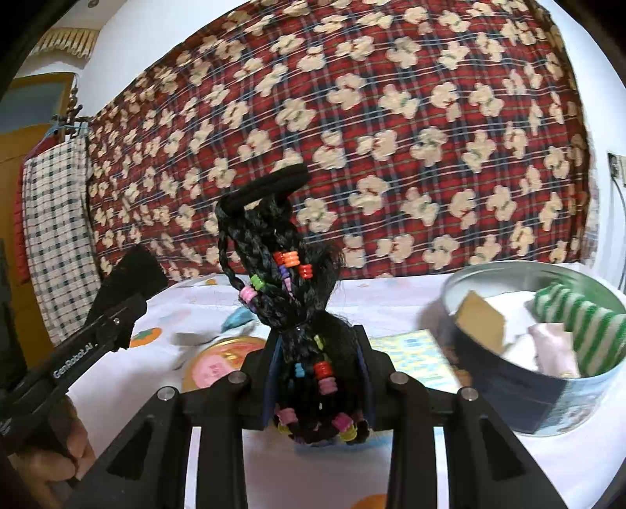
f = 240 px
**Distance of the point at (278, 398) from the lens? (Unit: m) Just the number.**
0.092

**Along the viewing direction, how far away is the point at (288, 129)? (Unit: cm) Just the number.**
40.7

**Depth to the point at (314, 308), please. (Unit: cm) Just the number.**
11.0

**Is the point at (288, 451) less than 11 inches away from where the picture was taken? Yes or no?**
yes

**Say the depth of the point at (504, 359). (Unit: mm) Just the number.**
121

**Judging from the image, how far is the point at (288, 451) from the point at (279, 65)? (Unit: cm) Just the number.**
61.7

